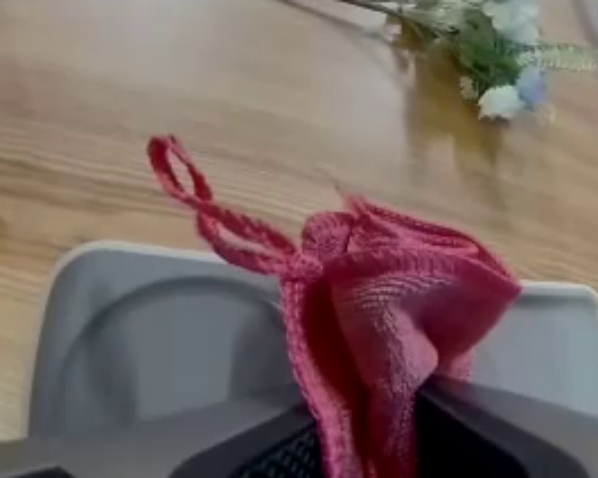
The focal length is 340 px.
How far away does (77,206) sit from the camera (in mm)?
201

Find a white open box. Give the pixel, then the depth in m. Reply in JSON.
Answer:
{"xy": [118, 332], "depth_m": 0.110}

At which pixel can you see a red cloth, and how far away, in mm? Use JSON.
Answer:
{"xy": [371, 343], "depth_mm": 92}

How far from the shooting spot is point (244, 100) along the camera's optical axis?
244mm

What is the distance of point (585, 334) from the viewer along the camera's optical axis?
14.1 cm

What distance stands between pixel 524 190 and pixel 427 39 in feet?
0.612

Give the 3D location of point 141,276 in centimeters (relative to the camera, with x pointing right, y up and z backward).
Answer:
(-5.3, -1.3, -11.5)

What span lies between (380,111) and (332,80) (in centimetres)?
4.8

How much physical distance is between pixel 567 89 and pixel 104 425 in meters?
0.551

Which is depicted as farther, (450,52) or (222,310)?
(450,52)

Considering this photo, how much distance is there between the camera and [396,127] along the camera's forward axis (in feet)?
0.864

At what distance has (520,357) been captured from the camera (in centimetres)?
13.3

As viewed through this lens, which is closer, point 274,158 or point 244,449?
point 244,449

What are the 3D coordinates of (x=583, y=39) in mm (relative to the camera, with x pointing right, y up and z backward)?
(489, 360, -410)

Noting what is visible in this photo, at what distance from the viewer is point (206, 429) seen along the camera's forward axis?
0.077m

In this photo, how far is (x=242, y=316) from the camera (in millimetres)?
119

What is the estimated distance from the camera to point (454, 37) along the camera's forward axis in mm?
275

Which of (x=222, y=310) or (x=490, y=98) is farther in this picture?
(x=490, y=98)

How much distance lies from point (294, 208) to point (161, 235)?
8.4cm
